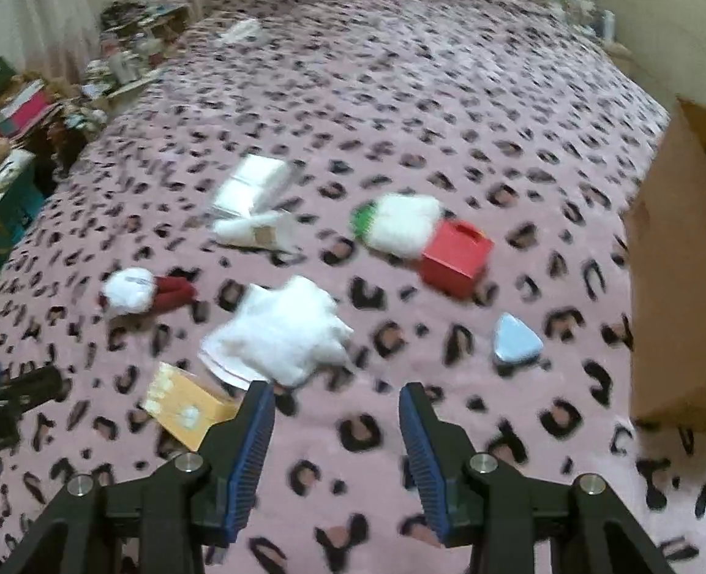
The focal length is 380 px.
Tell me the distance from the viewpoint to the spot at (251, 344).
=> Roughly 30.2 cm from the viewpoint.
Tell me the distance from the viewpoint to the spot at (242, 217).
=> Roughly 39.4 cm from the viewpoint.
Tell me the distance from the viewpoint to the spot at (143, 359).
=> Roughly 34.6 cm from the viewpoint.
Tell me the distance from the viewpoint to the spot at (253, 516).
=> Roughly 24.4 cm from the viewpoint.
